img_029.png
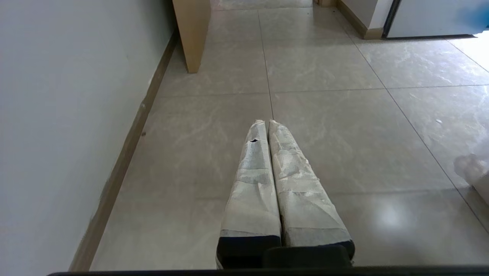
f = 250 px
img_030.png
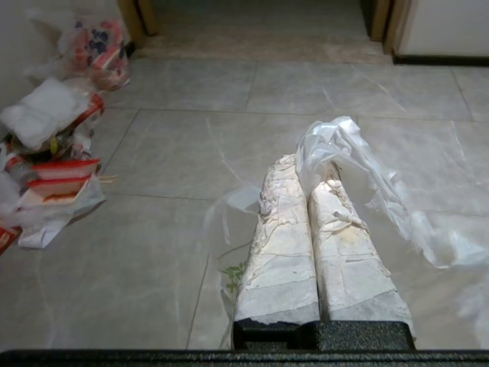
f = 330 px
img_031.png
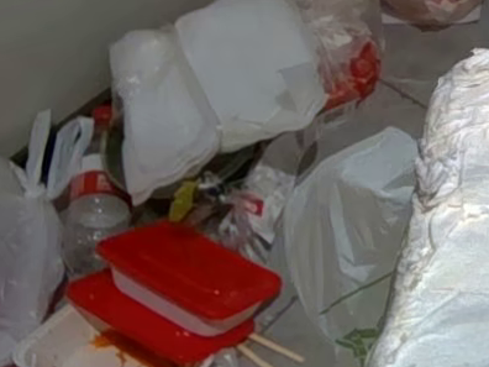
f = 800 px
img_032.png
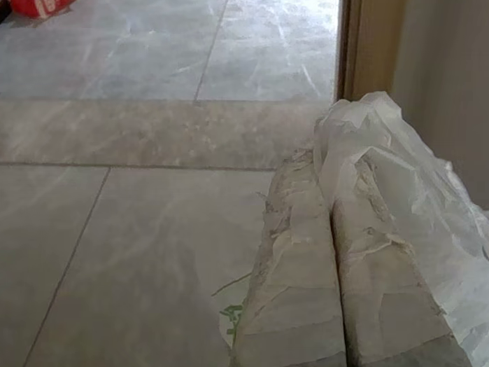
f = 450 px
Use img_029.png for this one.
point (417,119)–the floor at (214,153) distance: 0.919 m
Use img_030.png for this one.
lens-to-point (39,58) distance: 1.287 m
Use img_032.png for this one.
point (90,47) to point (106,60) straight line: 0.109 m
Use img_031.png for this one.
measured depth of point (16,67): 0.958 m
